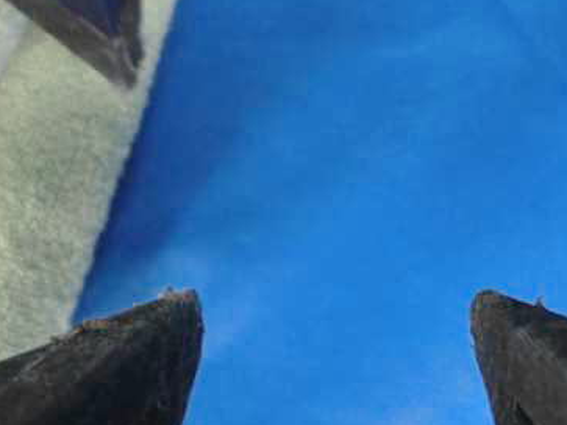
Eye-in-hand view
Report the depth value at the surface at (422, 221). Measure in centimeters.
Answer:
roughly 34.1 cm
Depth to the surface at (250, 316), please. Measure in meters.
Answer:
roughly 0.333 m
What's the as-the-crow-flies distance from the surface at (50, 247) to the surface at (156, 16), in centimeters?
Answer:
roughly 8.3 cm
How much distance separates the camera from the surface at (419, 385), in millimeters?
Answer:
roughly 330 mm
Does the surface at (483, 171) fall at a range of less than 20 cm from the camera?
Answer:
no
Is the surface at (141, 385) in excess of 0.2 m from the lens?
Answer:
no
